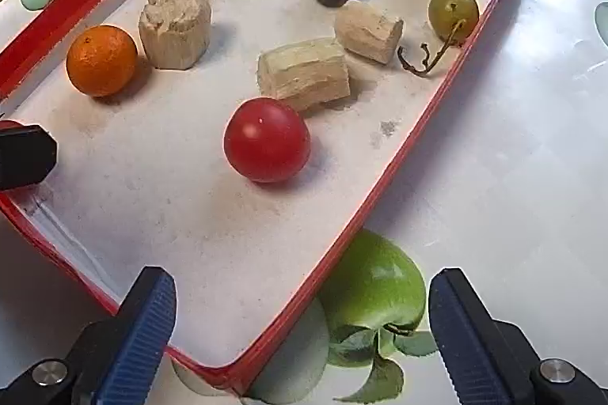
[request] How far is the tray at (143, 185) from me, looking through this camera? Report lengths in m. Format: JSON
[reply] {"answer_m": 0.200}
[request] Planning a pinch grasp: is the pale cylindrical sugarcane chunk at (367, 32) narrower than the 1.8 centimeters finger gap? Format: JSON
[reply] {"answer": false}
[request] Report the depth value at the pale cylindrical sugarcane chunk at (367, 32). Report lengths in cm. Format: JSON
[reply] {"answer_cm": 20.9}
